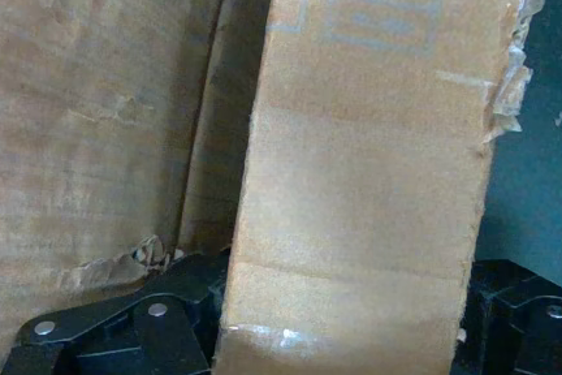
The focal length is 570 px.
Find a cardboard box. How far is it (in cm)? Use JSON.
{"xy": [394, 77], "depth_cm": 12.3}
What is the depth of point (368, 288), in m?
0.13
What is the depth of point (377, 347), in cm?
12.9
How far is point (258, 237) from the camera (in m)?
0.13
